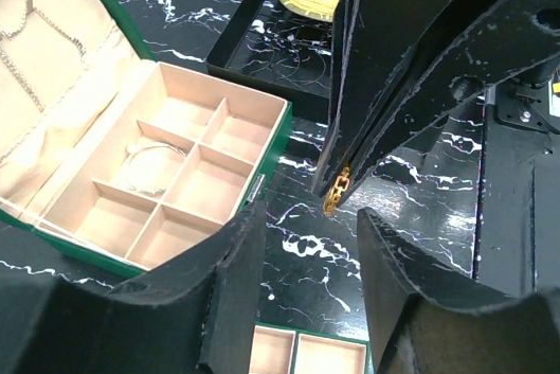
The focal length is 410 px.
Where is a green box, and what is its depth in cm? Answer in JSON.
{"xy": [259, 160], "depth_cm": 42.3}
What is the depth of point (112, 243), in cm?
42.6
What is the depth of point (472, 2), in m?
0.092
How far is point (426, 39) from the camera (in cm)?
10.7
